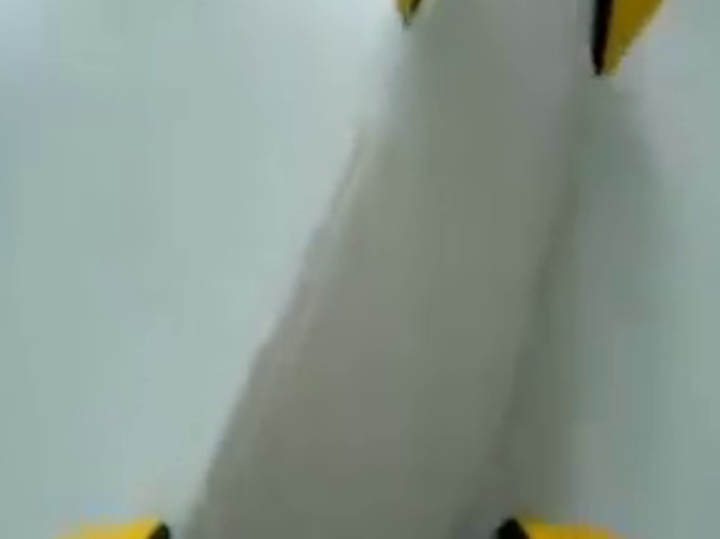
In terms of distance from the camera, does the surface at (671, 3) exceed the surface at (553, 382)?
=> Yes.
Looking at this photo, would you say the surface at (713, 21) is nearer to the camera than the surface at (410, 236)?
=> No.
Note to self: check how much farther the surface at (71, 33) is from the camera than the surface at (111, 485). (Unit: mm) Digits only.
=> 69
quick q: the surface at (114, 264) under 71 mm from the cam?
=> No.
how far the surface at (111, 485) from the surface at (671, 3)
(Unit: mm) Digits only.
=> 315
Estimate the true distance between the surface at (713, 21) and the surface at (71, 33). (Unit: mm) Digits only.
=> 318
